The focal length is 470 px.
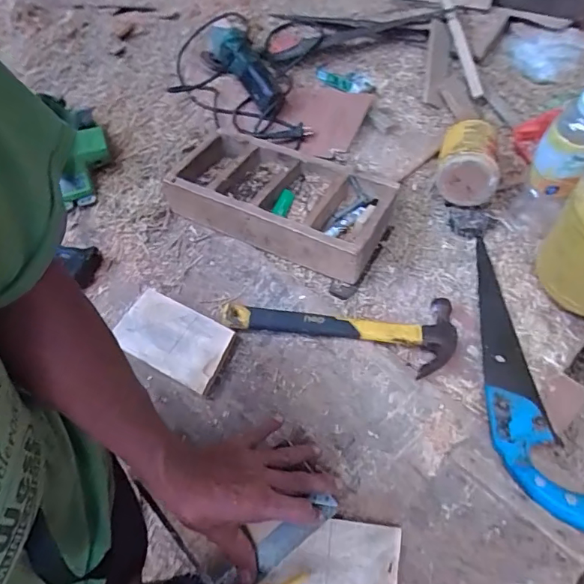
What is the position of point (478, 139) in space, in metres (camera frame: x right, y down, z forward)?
(0.308, -0.254, 0.774)

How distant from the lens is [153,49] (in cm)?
104.8

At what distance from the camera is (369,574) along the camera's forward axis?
1.680ft

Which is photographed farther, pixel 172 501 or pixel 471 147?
pixel 471 147

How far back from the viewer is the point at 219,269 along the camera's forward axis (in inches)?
30.65

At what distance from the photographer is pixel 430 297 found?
0.747 meters

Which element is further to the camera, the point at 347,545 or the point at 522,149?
the point at 522,149

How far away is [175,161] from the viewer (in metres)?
0.855

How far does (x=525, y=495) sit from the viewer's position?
54.9 cm

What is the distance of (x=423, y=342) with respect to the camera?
0.672m

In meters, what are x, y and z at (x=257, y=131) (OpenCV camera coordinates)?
(-0.070, -0.324, 0.923)

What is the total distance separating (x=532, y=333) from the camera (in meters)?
0.700

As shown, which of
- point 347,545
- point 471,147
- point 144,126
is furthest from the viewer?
point 144,126

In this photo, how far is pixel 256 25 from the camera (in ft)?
3.315

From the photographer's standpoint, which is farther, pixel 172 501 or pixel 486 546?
pixel 486 546

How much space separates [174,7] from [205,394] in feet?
3.036

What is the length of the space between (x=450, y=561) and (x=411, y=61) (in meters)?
0.865

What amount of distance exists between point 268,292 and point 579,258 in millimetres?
437

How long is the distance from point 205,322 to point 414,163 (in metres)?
0.483

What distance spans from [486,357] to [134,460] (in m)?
0.467

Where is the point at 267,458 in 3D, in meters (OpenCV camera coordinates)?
(-0.028, 0.185, 0.541)

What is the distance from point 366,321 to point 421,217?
0.820ft

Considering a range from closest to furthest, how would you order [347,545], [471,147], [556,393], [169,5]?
[347,545] < [556,393] < [471,147] < [169,5]
